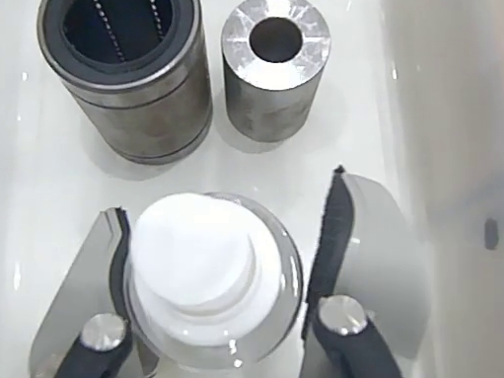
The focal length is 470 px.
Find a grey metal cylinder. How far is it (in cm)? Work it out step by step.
Location: (277, 44)
Edge pixels: (223, 67), (324, 67)
Size in the image = 324 - 223 = 101 px
True size ≈ 3.5 cm
Depth = focal length × true size / size in the image = 470 × 3.5 / 101 = 16.3 cm
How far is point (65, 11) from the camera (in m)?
0.149
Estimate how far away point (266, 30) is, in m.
0.168
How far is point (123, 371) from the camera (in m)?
0.084
